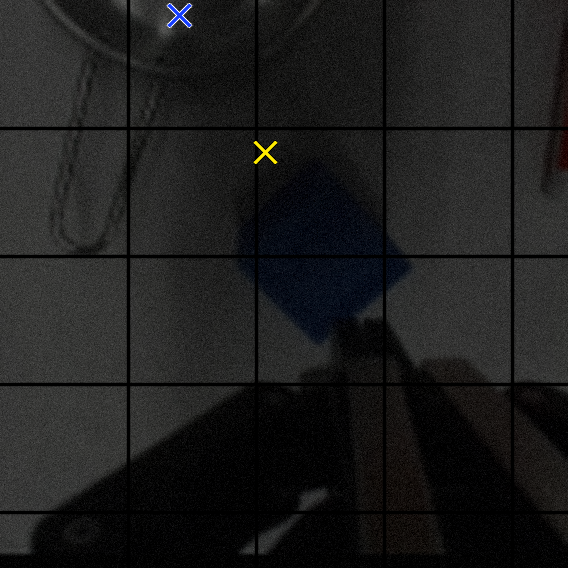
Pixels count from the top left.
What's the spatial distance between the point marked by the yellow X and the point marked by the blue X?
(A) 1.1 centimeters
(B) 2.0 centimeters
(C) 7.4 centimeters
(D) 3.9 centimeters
C

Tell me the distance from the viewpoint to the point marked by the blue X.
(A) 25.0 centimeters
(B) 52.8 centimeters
A

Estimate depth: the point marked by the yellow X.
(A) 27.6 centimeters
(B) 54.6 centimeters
A

